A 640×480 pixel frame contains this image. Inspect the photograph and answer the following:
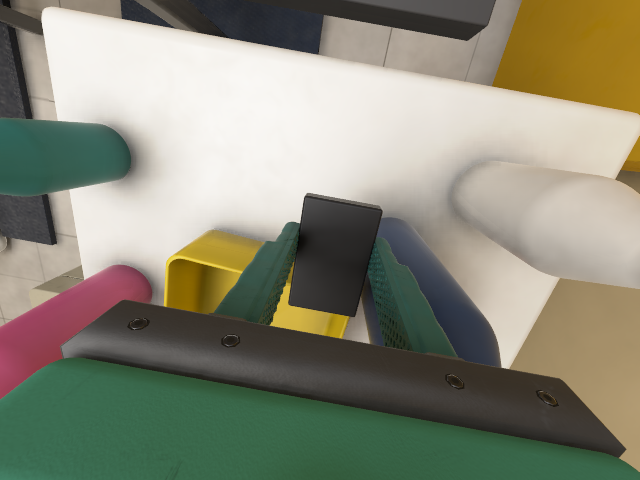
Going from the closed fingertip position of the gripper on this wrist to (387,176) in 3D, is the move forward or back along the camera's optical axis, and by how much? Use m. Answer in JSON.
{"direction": "forward", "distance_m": 0.079}

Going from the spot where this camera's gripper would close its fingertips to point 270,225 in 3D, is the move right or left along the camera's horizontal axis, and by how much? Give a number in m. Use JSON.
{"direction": "left", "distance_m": 0.069}

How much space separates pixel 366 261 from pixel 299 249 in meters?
0.050

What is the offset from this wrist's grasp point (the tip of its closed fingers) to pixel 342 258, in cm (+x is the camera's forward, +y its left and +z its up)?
(-1.1, -0.5, -1.0)

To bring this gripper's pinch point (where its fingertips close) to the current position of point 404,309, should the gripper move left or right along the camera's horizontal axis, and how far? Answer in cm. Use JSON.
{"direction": "right", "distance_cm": 2.6}

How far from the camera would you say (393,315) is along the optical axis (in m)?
0.120

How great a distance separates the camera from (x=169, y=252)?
1.104ft

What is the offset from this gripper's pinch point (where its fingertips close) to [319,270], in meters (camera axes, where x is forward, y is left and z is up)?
(-0.006, 0.011, -0.020)

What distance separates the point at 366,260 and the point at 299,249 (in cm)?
4.9

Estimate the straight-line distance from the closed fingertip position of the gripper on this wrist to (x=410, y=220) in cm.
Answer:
13.2

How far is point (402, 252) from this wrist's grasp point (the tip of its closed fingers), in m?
0.056

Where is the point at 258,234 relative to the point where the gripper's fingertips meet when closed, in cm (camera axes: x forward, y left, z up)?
(11.2, 8.4, 1.0)

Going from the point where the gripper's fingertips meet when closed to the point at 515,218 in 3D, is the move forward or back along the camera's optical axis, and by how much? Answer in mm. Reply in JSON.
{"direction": "back", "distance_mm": 26}

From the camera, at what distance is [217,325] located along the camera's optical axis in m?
0.074

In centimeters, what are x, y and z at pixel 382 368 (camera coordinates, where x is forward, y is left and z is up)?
(6.9, -1.6, -3.3)

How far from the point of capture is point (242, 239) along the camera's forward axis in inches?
12.15

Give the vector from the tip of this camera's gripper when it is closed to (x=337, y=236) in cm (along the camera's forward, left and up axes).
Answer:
(-1.7, -0.1, 0.6)

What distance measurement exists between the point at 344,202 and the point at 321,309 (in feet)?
0.286

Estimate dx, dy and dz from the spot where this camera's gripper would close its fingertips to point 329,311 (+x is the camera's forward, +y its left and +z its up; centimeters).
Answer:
(0.6, 0.4, -5.3)

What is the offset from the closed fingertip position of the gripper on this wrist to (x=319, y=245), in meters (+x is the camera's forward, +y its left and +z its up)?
(-0.013, 0.011, -0.001)
